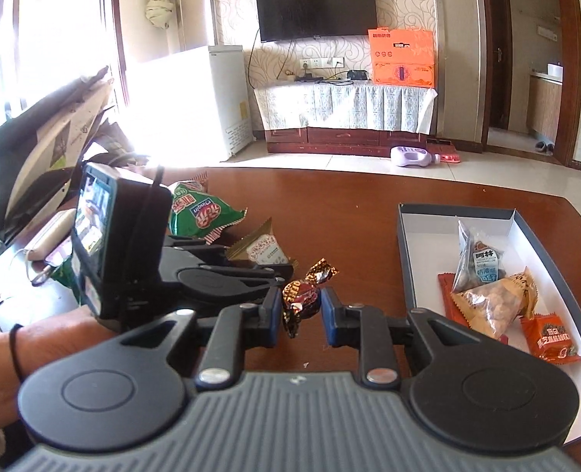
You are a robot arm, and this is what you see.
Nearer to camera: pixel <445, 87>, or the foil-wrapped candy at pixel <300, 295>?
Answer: foil-wrapped candy at pixel <300, 295>
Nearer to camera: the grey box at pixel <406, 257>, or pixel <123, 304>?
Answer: pixel <123, 304>
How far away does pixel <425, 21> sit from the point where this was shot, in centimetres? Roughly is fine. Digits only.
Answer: 146
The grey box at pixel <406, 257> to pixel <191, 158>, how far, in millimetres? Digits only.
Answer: 2110
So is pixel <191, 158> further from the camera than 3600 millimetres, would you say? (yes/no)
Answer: no
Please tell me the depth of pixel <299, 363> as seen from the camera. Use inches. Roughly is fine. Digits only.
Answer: 9
